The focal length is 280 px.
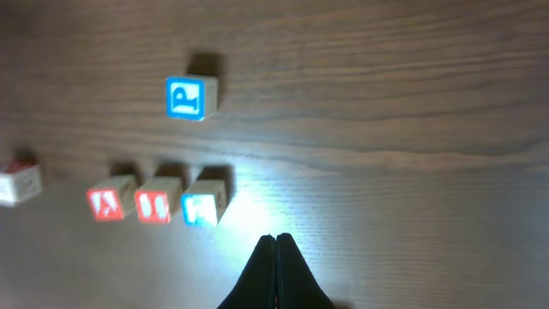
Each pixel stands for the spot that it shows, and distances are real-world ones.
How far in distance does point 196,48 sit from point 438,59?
18.4cm

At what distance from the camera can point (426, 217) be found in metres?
0.239

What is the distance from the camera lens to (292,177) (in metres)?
0.245

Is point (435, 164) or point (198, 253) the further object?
point (198, 253)

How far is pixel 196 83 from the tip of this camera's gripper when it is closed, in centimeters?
14.6

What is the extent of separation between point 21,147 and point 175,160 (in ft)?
0.542

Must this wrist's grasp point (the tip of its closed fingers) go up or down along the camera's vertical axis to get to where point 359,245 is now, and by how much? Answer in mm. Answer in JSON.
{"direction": "down", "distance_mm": 51}

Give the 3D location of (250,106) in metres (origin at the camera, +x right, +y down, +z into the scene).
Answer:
(-0.018, -0.039, 0.231)

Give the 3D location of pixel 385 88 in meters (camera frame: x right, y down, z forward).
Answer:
(0.086, -0.049, 0.211)

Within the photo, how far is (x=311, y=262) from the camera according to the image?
0.271 metres

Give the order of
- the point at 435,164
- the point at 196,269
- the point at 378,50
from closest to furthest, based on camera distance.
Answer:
1. the point at 378,50
2. the point at 435,164
3. the point at 196,269

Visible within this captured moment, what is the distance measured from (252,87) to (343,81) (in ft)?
0.235

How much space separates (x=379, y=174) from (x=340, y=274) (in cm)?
10.9

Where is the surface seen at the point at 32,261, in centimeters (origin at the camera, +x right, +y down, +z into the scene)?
(-28.7, 12.9, 33.0)

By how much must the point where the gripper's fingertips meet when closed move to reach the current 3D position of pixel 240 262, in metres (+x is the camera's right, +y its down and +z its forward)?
(-0.032, 0.076, 0.189)

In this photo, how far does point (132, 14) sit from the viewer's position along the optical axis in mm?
221

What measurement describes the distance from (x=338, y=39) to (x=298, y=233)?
17.1cm

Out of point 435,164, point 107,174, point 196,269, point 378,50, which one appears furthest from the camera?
point 196,269

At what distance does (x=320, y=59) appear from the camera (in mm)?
211

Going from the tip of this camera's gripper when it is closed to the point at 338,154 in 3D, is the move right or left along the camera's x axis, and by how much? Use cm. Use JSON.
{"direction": "right", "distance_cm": 5.6}

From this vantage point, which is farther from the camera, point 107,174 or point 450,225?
point 107,174

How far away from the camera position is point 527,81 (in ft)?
0.641

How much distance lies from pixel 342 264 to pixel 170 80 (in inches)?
8.79

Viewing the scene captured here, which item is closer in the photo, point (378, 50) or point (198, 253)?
point (378, 50)

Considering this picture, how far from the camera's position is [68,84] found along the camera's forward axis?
249 mm

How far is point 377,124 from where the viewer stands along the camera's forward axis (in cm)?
22.0

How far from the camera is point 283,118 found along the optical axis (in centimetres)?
23.0
